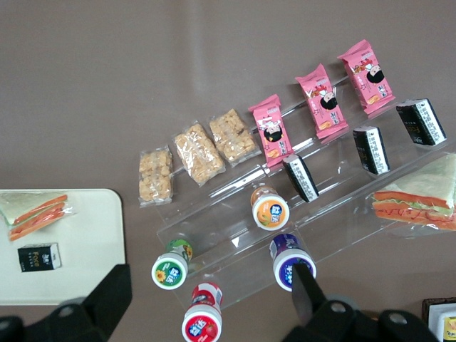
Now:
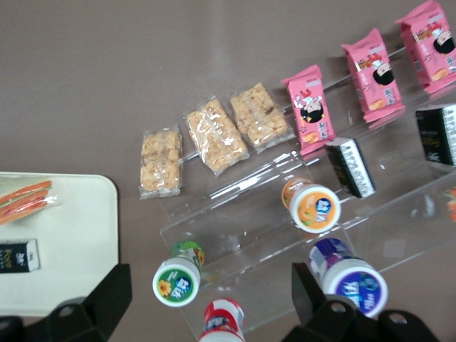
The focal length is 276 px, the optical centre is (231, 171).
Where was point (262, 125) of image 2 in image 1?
[234, 144]
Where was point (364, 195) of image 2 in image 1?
[310, 200]
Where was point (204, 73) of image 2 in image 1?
[187, 101]
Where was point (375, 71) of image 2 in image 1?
[322, 99]
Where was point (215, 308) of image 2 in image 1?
[199, 289]
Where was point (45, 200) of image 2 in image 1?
[63, 211]
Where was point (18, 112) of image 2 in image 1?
[37, 140]
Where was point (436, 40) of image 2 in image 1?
[369, 73]
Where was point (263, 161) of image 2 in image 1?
[237, 173]
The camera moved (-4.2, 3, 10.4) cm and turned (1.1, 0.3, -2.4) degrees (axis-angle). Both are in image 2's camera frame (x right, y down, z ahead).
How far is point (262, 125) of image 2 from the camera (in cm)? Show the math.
In image 1: (234, 144)
Lens distortion: small
Corrected for the turn = (234, 144) rotated by (-1.1, -0.3, 2.4) degrees = (234, 149)
Parallax in x = 234 - 262 = -28 px
Pixels from centre = 234 - 231 = 3 px
Depth = (focal length · move right - pixels from centre · move ahead) / parallax = (276 · (-4.2) - 3 · 10.4) / (-28) = (-1159.2 - 31.2) / (-28) = -1190.4 / (-28) = 42.5 cm
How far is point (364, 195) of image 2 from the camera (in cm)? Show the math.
In image 1: (310, 200)
Lens distortion: small
Corrected for the turn = (310, 200) rotated by (-1.1, -0.3, 2.4) degrees = (307, 209)
Parallax in x = 307 - 364 = -57 px
Pixels from centre = 307 - 231 = 76 px
Depth = (focal length · move right - pixels from centre · move ahead) / parallax = (276 · (-4.2) - 76 · 10.4) / (-57) = (-1159.2 - 790.4) / (-57) = -1949.6 / (-57) = 34.2 cm
